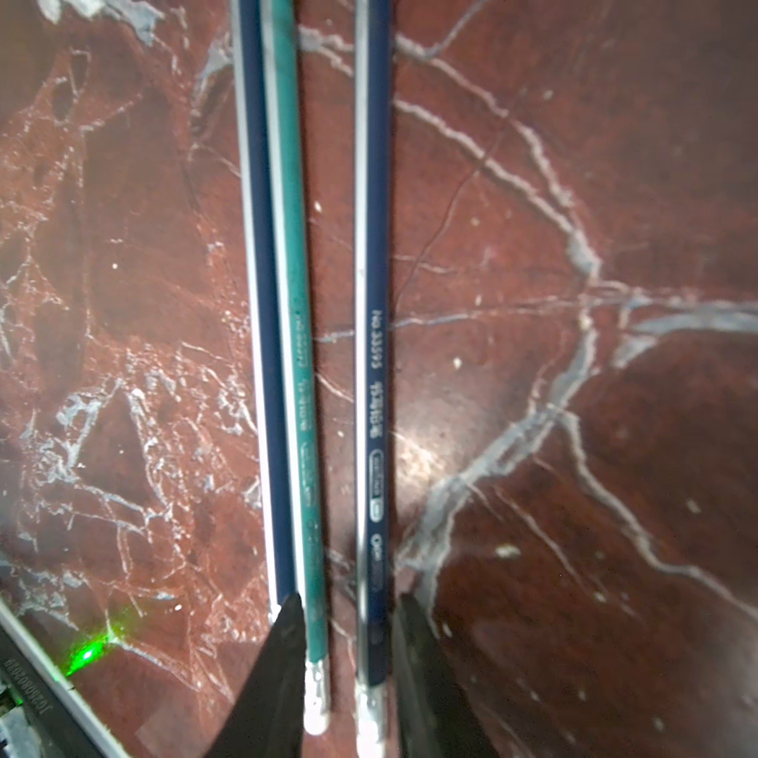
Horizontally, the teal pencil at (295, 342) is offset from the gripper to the left.
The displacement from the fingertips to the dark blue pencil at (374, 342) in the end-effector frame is 0.5 centimeters to the right, 5.3 centimeters up and 2.2 centimeters forward.
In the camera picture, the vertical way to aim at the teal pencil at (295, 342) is up.
